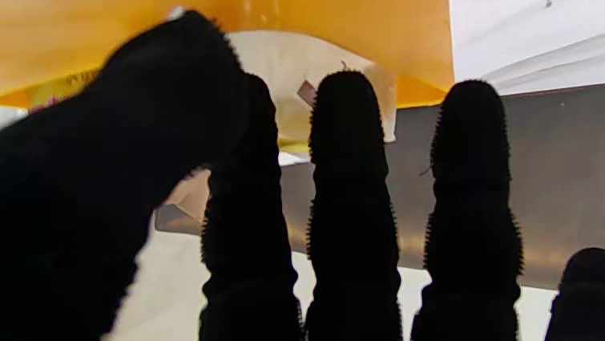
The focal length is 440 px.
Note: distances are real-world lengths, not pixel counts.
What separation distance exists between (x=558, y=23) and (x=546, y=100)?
0.577ft

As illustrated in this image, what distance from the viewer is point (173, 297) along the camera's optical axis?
74.1 centimetres

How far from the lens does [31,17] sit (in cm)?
16.7

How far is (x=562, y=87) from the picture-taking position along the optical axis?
1.202ft

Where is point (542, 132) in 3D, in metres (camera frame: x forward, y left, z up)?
(0.387, -0.226, 0.036)

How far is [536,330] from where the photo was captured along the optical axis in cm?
38.6

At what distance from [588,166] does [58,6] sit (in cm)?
39.5

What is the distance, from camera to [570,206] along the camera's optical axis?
36.8cm

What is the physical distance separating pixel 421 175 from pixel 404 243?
0.077m

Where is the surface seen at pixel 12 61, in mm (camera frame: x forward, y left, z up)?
(177, 108, 41)

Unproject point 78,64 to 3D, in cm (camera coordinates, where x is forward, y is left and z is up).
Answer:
(14.6, 7.0, 3.3)

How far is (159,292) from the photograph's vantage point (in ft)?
2.528

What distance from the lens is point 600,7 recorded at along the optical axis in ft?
0.689

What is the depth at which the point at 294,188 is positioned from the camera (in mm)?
597

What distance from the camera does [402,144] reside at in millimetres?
486
